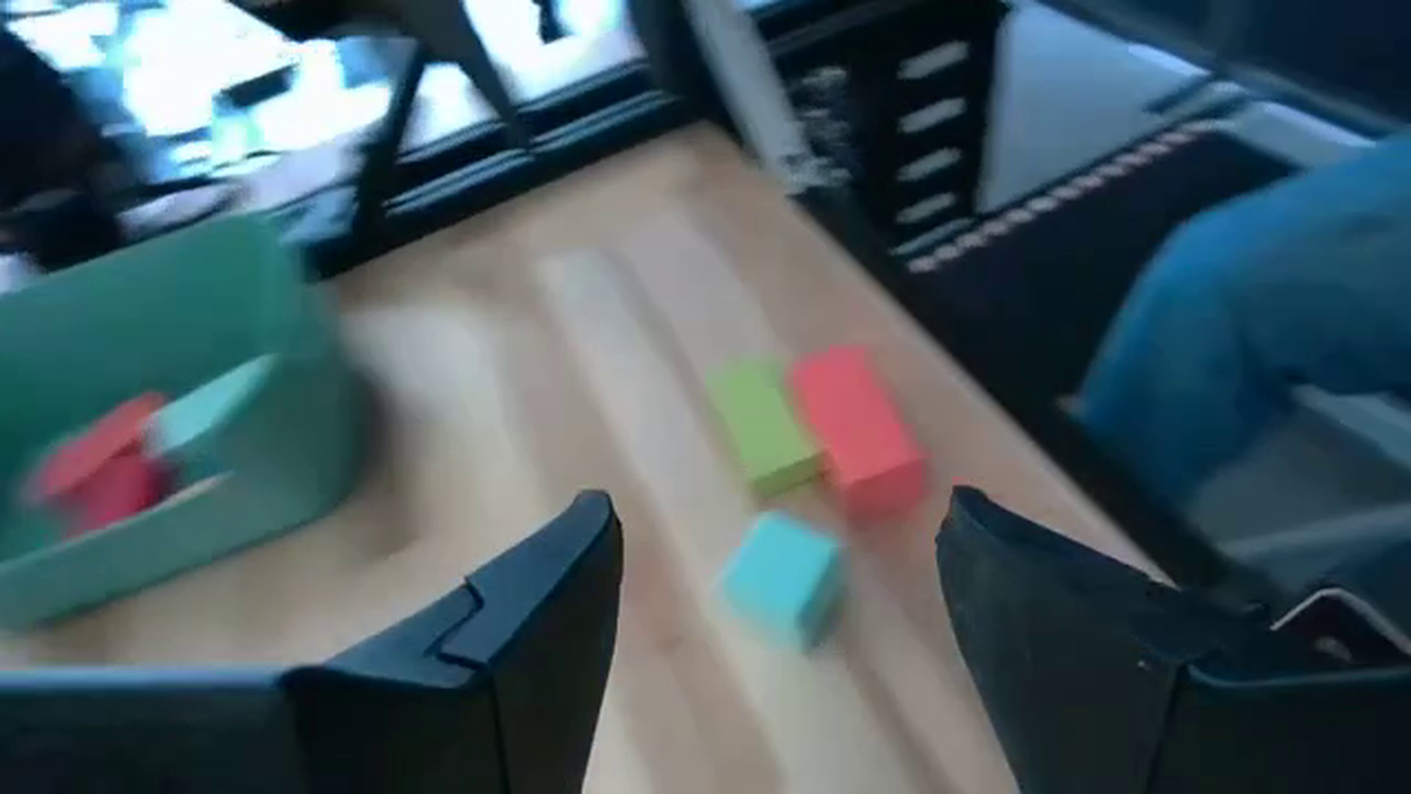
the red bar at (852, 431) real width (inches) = 1.3
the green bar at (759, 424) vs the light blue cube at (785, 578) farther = green bar
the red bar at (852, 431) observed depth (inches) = 10.3
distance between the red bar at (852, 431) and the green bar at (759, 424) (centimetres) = 4.3
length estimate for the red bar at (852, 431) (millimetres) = 72
